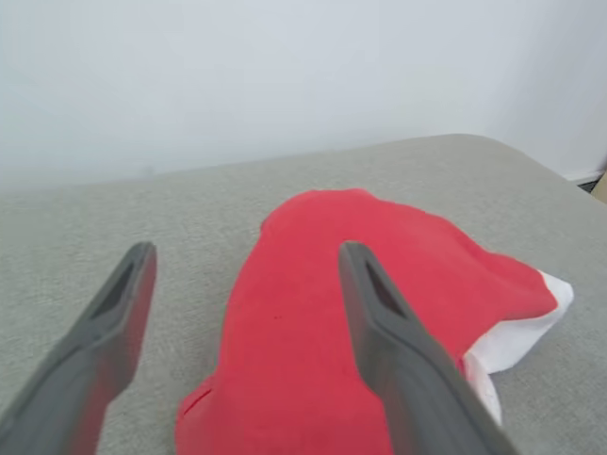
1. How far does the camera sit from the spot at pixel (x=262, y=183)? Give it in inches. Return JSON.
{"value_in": 16}
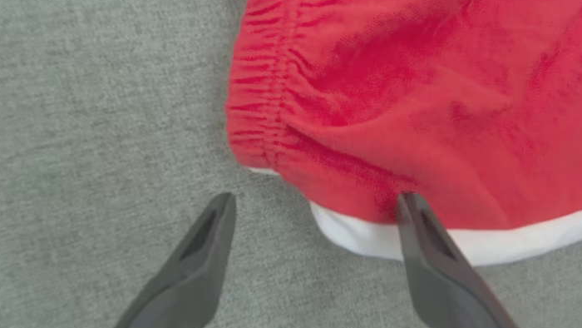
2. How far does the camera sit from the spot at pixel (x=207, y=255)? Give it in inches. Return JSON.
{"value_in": 3}
